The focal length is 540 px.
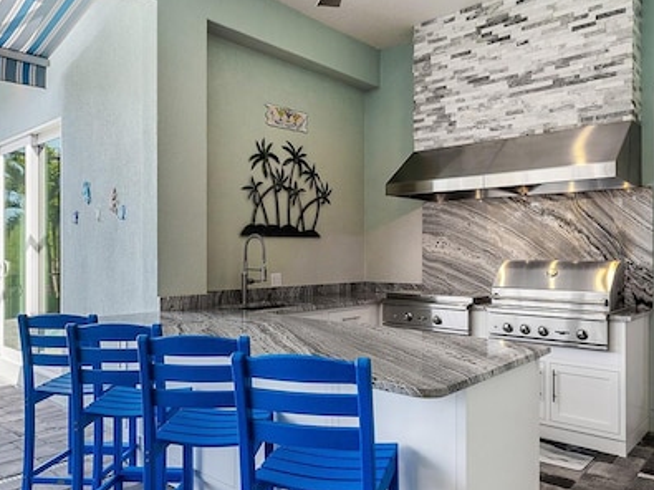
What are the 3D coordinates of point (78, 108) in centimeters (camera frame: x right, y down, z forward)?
(-201, -110, 438)

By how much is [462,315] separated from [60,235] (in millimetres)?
3447

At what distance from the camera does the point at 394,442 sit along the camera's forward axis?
1.86 m

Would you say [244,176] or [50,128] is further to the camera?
[50,128]

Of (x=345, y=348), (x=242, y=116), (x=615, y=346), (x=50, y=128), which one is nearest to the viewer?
(x=345, y=348)

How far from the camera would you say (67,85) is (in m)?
4.59

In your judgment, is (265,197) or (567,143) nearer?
(567,143)

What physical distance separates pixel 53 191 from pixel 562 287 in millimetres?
4442

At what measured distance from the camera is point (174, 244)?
11.6ft

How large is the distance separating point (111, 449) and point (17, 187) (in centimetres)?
376

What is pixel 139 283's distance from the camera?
358 cm

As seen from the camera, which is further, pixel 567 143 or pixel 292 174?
pixel 292 174

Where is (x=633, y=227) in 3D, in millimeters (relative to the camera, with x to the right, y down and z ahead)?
(2110, -117, 3795)

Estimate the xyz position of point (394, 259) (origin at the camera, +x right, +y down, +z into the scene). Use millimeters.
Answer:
(636, 136, 5134)

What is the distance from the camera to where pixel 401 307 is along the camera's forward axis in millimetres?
4350

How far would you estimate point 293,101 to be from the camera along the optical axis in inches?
184

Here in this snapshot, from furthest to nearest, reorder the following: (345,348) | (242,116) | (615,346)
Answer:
(242,116)
(615,346)
(345,348)

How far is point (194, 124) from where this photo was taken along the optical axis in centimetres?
365

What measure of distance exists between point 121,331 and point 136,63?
213 cm

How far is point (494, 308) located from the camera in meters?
3.85

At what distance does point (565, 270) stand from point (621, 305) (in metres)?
0.42

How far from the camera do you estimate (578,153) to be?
3578 millimetres

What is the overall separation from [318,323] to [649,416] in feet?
8.27
